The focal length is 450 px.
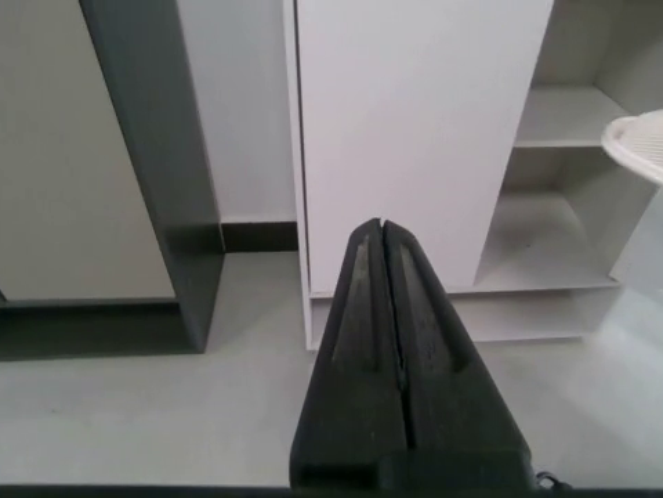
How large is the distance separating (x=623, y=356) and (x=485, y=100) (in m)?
0.497

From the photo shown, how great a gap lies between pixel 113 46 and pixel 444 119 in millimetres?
332

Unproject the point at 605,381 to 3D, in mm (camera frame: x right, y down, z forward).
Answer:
(413, 199, 662)

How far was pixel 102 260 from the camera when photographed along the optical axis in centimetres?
57.1

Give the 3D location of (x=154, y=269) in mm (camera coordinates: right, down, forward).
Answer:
(-227, 26, 585)

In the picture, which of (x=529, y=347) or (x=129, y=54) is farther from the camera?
(x=529, y=347)

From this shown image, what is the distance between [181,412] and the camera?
2.081 ft

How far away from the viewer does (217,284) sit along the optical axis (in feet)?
2.636

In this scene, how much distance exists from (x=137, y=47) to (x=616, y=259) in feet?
2.160

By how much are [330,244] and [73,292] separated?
34.5 cm

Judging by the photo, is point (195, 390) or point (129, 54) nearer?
point (129, 54)

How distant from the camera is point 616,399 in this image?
2.102 ft

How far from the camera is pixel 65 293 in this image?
60.2 cm

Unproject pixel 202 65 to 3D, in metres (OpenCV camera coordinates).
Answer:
(-0.190, -0.269, 0.674)

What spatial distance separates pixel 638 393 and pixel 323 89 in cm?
62.5

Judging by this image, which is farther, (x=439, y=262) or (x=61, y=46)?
(x=439, y=262)

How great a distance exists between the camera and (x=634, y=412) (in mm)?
627

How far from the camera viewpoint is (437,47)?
0.423 metres

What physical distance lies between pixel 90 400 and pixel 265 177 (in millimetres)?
433

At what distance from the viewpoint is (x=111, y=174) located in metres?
0.501

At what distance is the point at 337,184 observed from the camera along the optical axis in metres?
0.515
